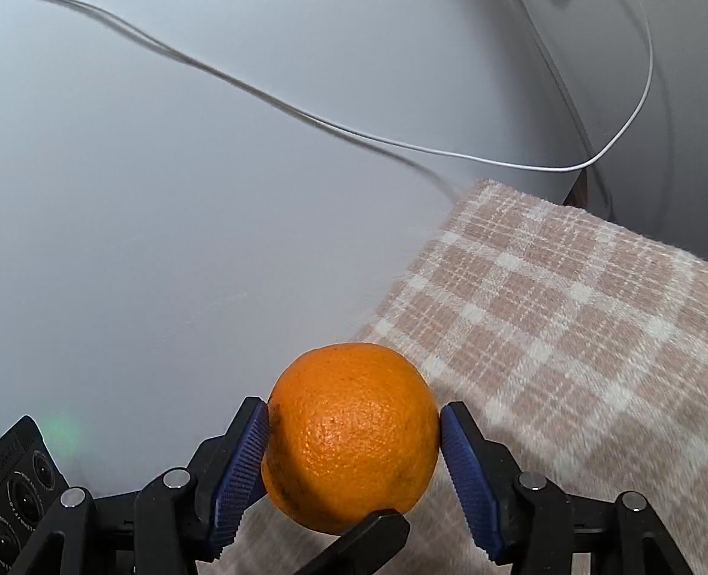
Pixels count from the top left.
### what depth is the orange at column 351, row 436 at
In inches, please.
About 3.9in from the camera.

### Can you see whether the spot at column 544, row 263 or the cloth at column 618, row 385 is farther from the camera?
Looks like the spot at column 544, row 263.

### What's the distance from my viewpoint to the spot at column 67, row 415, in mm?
Around 173mm.

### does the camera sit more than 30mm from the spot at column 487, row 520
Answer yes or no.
yes

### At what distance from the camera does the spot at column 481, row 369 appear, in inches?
About 7.1in.

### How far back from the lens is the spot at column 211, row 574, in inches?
Close to 8.1in.

